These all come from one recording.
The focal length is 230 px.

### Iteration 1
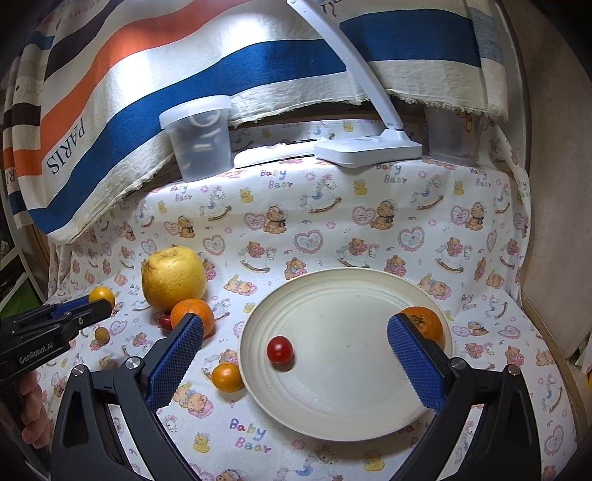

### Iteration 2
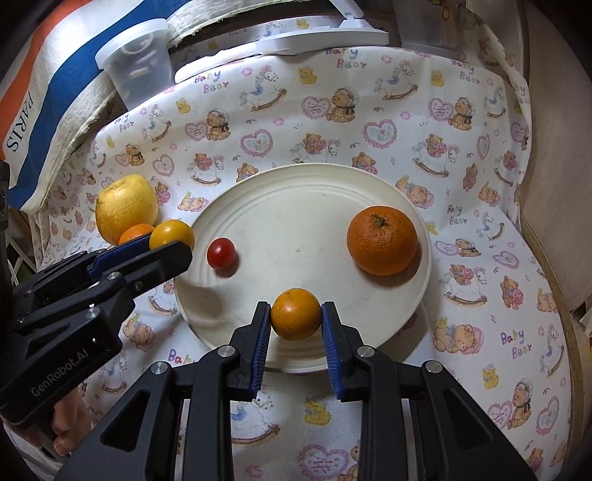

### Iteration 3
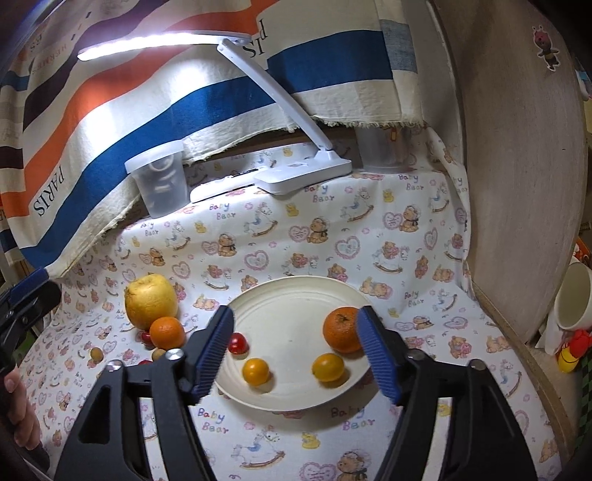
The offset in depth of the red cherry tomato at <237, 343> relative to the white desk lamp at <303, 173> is -1.6 inches.
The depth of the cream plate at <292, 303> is 11.8 inches.
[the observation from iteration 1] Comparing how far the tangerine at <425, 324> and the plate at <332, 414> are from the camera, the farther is the tangerine.
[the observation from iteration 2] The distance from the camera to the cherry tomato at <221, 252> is 6.7 inches.
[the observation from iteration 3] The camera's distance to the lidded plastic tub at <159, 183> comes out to 11.3 inches.
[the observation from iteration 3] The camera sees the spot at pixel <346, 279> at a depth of 12.9 inches.
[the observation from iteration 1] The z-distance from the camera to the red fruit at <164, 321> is 8.8 inches.
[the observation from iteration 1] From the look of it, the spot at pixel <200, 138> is 9.7 inches from the camera.
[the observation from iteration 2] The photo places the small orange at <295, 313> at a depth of 4.3 inches.
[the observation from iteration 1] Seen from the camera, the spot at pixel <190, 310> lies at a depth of 8.3 inches.
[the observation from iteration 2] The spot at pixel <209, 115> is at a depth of 7.8 inches.
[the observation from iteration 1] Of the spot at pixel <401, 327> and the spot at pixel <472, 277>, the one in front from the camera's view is the spot at pixel <401, 327>.
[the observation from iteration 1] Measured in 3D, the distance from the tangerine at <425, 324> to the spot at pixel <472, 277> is 5.8 inches.
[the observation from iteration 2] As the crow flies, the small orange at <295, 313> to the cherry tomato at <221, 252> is 3.5 inches.
